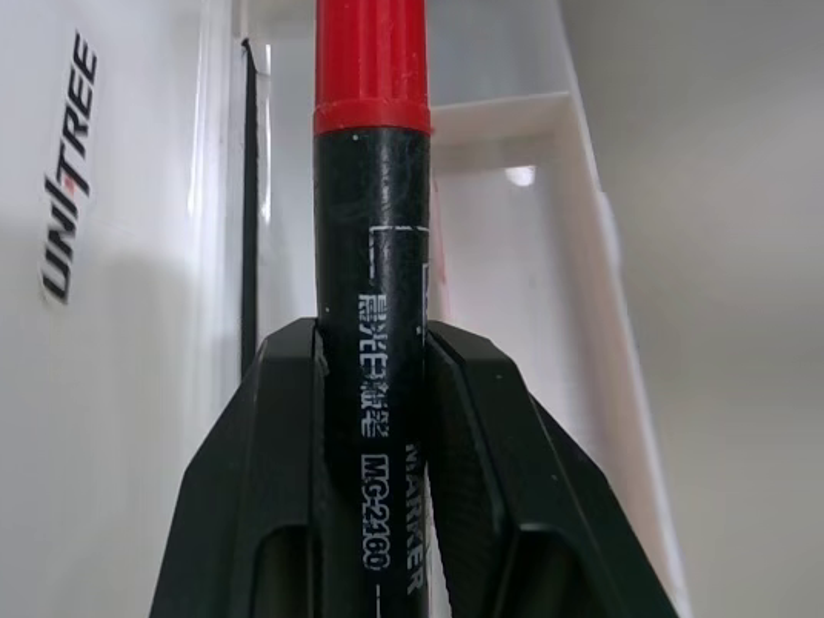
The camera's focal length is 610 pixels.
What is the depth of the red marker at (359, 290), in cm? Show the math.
Actual span ≈ 1.6 cm
Opposite edges: (318, 290), (426, 290)
Span in pixels = 426 - 318 = 108 px
Distance from the camera = focal length · actual span / span in pixels = 610 · 1.6 / 108 = 9.0 cm
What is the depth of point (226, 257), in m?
0.170
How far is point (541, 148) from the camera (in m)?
0.159
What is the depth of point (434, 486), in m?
0.083
